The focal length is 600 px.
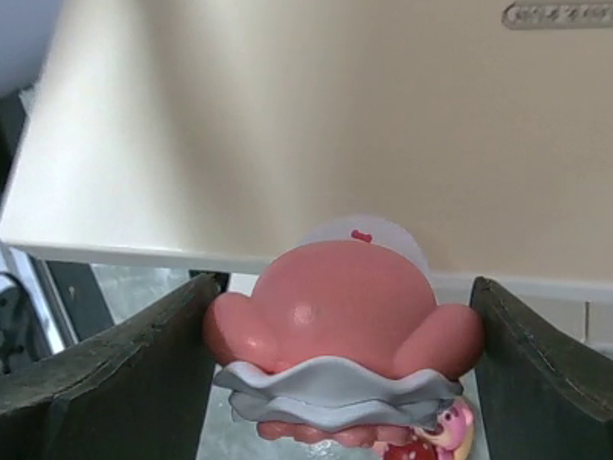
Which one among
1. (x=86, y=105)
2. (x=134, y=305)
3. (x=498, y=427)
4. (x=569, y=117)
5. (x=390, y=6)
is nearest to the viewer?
(x=498, y=427)

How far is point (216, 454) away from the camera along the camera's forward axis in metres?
0.412

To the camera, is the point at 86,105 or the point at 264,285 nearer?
the point at 264,285

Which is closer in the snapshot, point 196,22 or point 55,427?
point 55,427

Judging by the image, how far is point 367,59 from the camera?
198 millimetres

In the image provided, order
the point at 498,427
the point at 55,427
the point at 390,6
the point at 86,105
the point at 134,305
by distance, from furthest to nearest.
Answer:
the point at 134,305 → the point at 86,105 → the point at 390,6 → the point at 498,427 → the point at 55,427

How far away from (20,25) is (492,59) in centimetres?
45.1

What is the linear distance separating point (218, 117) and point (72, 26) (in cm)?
7.6

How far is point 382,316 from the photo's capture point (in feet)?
0.387

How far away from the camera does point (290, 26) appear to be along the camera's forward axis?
0.209 meters

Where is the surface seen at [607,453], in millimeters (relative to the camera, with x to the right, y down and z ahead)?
(32, 24, 61)

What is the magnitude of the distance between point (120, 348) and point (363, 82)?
127 millimetres

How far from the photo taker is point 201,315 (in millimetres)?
133

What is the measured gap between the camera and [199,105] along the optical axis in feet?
0.687

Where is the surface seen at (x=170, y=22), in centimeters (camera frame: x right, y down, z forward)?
(-4.9, -7.6, 22.3)

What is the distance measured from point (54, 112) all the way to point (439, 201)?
142 millimetres

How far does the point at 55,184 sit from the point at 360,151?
10.6 cm

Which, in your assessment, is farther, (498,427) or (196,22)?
(196,22)

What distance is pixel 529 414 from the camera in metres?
0.092

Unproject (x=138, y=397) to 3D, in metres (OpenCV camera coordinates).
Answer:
(-0.027, 0.027, 0.100)

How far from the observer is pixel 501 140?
178 millimetres

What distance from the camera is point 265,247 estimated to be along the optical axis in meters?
0.188
